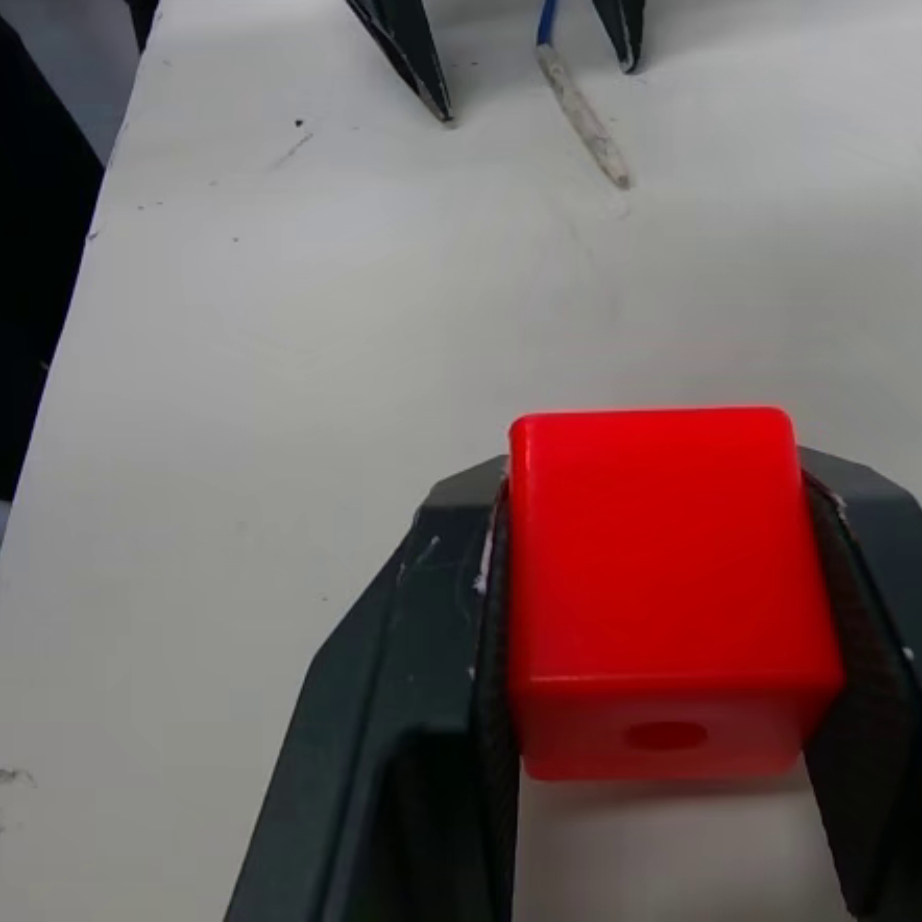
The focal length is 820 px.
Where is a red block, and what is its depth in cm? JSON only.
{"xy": [672, 645], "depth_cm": 6.9}
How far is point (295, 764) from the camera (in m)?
0.058
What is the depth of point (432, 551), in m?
0.071
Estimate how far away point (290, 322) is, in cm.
13.9
